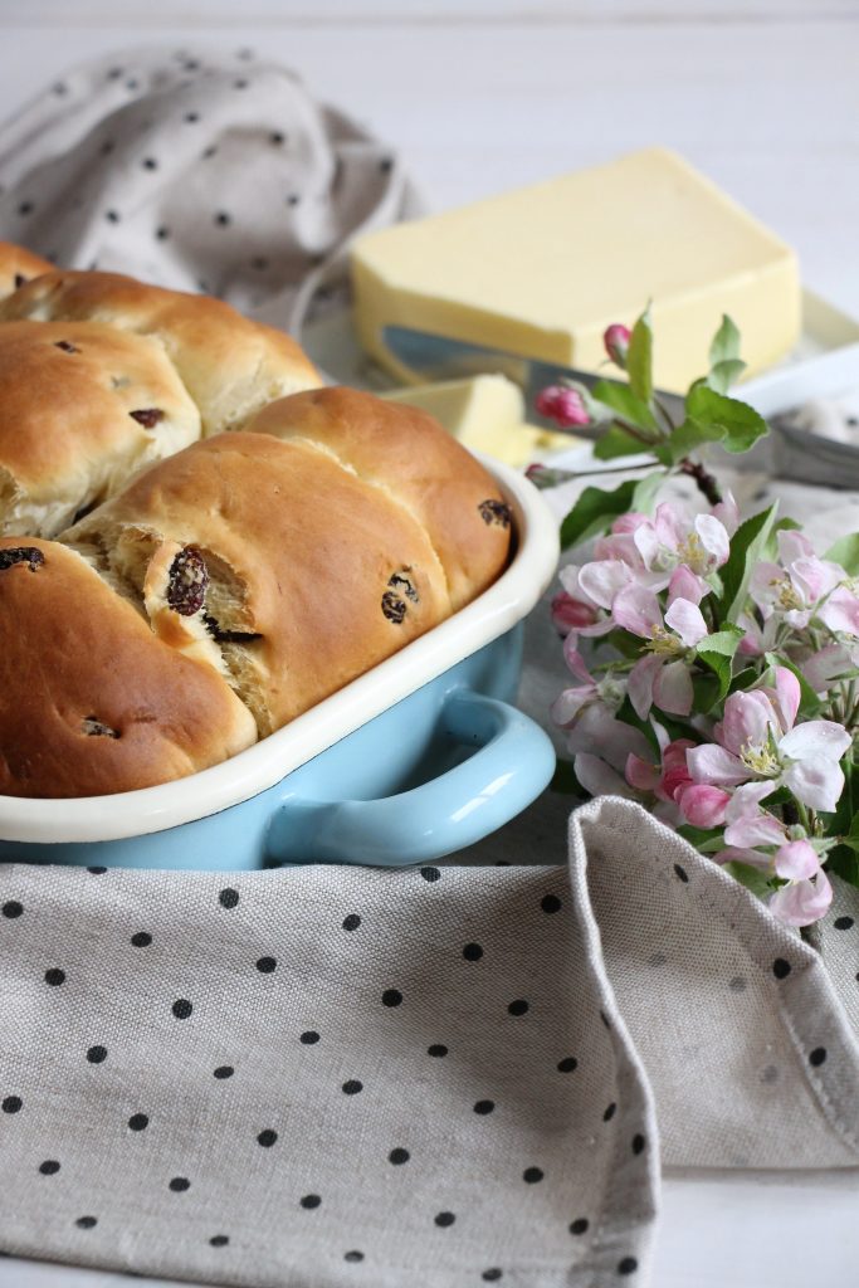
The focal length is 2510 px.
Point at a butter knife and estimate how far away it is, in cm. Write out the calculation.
Location: (496, 362)
Edge pixels: (382, 338), (682, 416)
Apparent size = sqrt((682 - 382)^2 + (416 - 338)^2) = 310 px
Real size ≈ 8.8 cm
Depth = focal length * real size / apparent size = 2510 * 8.8 / 310 = 71.3 cm
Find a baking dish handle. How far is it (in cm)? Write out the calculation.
Location: (430, 803)
Edge pixels: (276, 862), (548, 741)
Apparent size = sqrt((548 - 276)^2 + (862 - 741)^2) = 298 px
Real size ≈ 5.8 cm
Depth = focal length * real size / apparent size = 2510 * 5.8 / 298 = 48.9 cm
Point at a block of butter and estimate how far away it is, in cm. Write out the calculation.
Location: (587, 272)
Edge pixels: (352, 272), (796, 264)
Apparent size = sqrt((796 - 352)^2 + (272 - 264)^2) = 444 px
Real size ≈ 13.0 cm
Depth = focal length * real size / apparent size = 2510 * 13.0 / 444 = 73.5 cm
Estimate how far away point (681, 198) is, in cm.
77.1
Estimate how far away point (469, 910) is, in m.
0.48
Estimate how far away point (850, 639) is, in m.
0.49
